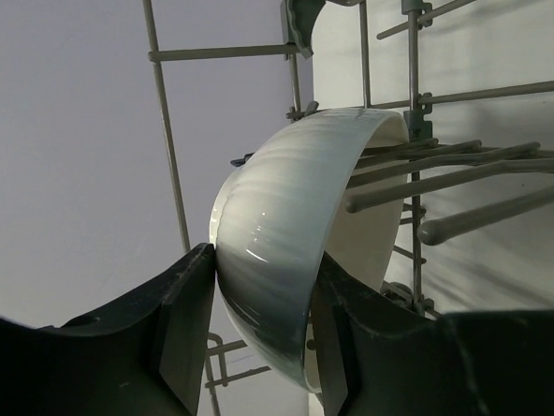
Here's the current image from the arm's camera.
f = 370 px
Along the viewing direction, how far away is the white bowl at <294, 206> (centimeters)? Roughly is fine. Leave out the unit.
12
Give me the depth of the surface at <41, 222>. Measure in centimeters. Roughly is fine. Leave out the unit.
37
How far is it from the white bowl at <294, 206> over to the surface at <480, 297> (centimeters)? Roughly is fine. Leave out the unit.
16
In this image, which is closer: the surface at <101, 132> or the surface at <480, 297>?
surface at <480, 297>
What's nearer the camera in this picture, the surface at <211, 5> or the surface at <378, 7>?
surface at <378, 7>
